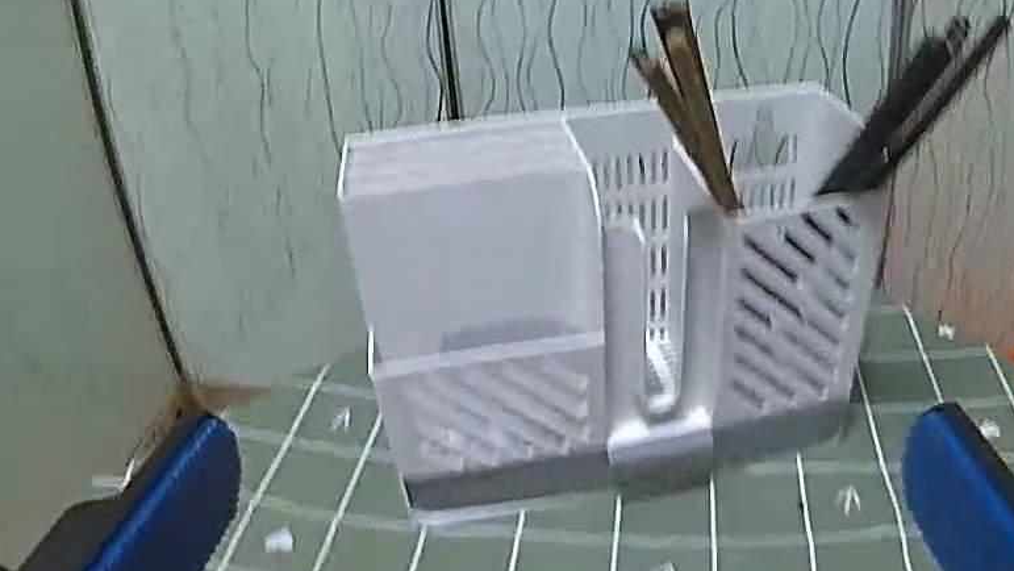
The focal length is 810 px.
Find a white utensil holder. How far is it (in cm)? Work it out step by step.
Position in the image: (576, 321)
Edge pixels: (371, 330), (876, 265)
Size in the image = √((876 - 371)² + (330 - 265)²) = 509 px
True size ≈ 23.2 cm
Depth = focal length × true size / size in the image = 810 × 23.2 / 509 = 36.9 cm
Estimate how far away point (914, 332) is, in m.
0.50
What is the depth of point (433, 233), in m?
0.33
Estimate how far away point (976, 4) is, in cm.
69.7
